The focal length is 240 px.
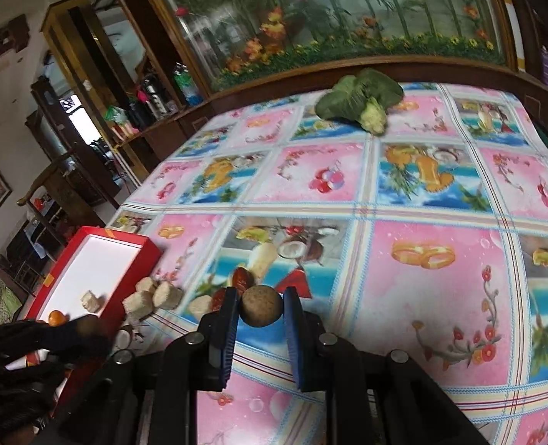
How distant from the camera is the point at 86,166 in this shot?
2699 mm

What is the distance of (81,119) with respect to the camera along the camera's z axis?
310.3 centimetres

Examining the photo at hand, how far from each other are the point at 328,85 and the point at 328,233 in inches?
43.12

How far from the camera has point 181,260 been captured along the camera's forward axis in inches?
9.63

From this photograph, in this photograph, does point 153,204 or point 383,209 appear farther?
point 153,204

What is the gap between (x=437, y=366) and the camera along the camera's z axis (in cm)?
9.6

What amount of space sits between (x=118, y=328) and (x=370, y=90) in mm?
445

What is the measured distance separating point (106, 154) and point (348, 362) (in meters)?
4.334

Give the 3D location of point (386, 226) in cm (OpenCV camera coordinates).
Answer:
(9.6, 0.3, 18.5)

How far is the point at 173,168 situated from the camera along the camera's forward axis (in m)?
0.457

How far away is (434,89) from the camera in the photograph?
0.309 metres

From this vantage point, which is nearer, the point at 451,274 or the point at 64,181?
the point at 451,274

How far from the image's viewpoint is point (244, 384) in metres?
0.131

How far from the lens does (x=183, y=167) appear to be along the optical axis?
17.64 inches

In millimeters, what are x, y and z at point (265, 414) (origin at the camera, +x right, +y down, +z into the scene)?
(-3, 119, 111)

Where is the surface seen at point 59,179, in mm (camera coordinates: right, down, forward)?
(-1091, -243, 827)

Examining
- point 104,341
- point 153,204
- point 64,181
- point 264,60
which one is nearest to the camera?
point 104,341

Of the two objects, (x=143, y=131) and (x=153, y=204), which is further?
(x=143, y=131)

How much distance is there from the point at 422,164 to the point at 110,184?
398.8cm

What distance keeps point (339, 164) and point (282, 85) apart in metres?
1.055

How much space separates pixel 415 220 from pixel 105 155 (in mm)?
4289

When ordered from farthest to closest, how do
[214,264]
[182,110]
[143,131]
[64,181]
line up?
[143,131]
[182,110]
[64,181]
[214,264]

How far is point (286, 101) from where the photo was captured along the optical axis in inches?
18.81
